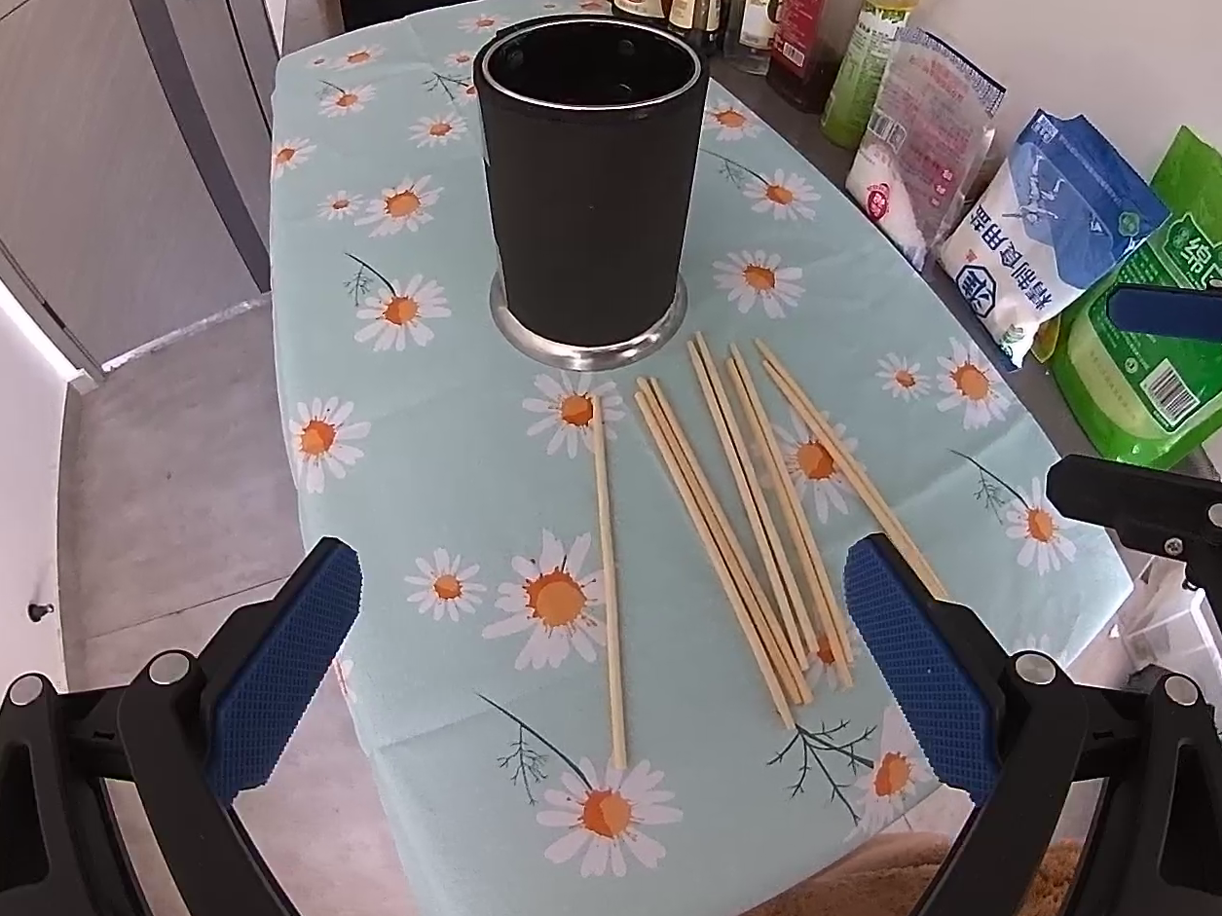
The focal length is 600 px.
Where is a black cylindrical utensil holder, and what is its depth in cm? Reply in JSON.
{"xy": [592, 182], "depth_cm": 24.5}
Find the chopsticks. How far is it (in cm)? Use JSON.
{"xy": [750, 500], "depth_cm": 29.8}
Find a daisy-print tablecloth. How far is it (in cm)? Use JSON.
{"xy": [373, 348], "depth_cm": 34.7}
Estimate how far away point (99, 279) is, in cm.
112.9
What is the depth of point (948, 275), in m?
0.40
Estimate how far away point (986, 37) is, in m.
0.35
